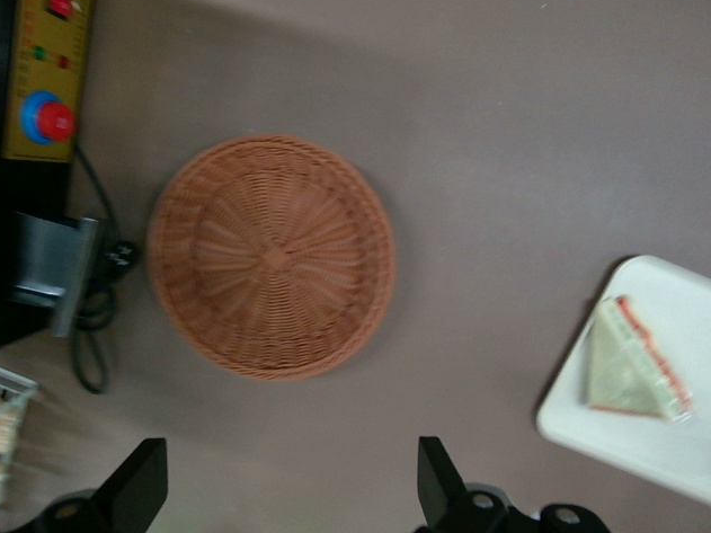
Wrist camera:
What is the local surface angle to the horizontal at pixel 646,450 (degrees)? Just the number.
1
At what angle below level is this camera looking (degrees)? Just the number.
79
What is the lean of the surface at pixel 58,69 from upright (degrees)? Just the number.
1
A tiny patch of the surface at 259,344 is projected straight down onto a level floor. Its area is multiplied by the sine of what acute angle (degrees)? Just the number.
51
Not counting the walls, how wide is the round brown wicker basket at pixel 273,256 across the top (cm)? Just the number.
27.7
